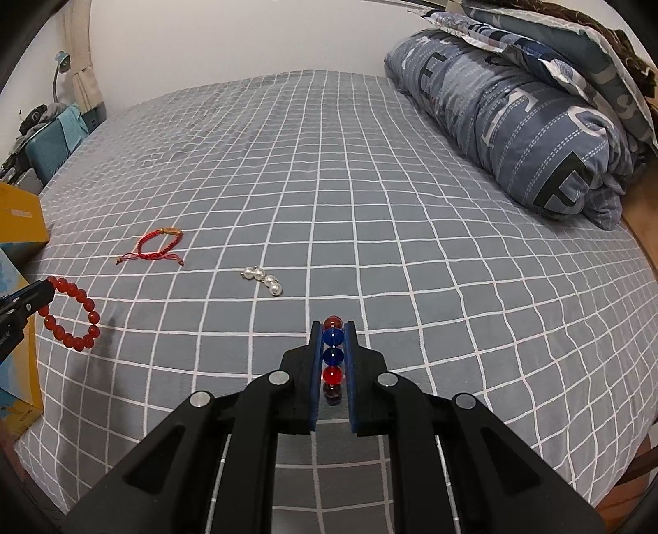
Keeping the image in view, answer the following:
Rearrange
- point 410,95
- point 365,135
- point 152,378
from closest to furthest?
point 152,378 → point 365,135 → point 410,95

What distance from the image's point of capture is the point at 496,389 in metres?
0.17

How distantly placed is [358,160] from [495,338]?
1.188 ft

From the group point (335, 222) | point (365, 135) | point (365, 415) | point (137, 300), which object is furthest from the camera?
point (365, 135)

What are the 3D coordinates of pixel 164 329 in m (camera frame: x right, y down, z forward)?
(-0.163, 0.059, 0.195)

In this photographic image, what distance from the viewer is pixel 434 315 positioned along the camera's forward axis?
21.7 cm

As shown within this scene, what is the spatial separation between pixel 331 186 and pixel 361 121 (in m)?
0.34

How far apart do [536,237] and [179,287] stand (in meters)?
0.47

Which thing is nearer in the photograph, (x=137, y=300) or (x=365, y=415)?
(x=365, y=415)

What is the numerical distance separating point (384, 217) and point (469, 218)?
0.407 feet

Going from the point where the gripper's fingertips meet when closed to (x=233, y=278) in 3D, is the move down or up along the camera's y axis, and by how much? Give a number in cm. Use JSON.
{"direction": "up", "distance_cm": 2.6}

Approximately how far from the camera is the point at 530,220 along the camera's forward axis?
327mm

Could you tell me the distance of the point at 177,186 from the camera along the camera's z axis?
1.199 feet

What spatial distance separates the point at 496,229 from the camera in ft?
0.97

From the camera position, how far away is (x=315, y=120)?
0.57m

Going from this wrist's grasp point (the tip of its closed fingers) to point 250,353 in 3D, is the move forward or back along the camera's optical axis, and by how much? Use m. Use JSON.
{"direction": "forward", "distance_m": 0.062}

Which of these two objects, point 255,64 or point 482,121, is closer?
point 482,121

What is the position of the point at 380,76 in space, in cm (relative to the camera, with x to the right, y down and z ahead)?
(18.0, -78.0, 80.8)

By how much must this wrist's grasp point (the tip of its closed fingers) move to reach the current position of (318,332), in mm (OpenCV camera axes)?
(-9, -8, -22)

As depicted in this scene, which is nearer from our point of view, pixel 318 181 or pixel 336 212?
pixel 336 212

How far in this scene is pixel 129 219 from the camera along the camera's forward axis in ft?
1.00

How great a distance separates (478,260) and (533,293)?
0.08m

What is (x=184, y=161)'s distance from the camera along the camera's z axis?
0.43 meters

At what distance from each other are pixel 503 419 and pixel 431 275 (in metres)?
0.16

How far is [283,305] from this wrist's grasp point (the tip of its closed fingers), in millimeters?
104

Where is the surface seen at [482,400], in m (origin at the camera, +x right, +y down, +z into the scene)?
(0.122, 0.111, 0.165)

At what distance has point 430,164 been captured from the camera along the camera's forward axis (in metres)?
0.44
